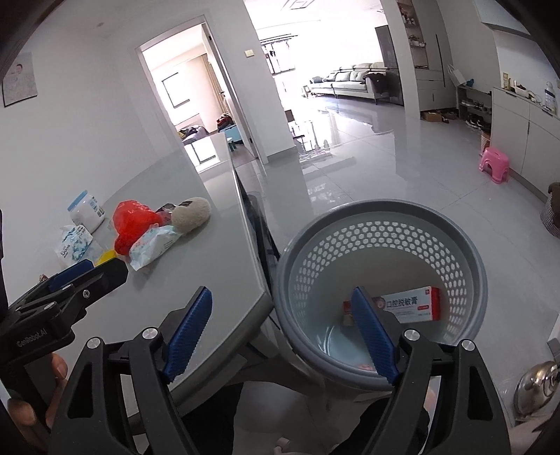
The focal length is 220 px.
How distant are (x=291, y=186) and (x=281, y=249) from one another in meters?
0.749

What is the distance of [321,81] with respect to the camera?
5239mm

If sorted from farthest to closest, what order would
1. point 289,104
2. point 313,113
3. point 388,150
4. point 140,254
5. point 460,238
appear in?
point 289,104, point 313,113, point 388,150, point 140,254, point 460,238

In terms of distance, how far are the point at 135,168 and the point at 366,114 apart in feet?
11.513

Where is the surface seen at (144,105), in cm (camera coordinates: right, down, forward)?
(-143.6, -139.5, 159.4)

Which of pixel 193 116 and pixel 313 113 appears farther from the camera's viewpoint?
pixel 193 116

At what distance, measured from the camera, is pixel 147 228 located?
36.0cm

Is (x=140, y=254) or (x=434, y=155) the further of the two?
(x=434, y=155)

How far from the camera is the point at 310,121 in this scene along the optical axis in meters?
3.361

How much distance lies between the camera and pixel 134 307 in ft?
0.864

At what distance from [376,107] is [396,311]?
4.228 m

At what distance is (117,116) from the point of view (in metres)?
1.407

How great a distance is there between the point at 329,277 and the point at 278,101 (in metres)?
2.289

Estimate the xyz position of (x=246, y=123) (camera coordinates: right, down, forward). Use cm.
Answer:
(-39.3, -131.0, 216.8)

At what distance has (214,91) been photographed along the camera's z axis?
186.83 inches

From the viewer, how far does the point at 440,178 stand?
1.384 meters

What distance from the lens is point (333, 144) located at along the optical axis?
2351 millimetres

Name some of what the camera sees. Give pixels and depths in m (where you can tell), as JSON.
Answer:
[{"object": "grey perforated basket", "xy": [381, 290], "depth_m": 0.371}, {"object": "metal lid", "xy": [535, 389]}, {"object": "red-and-white box", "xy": [409, 303], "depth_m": 0.288}]
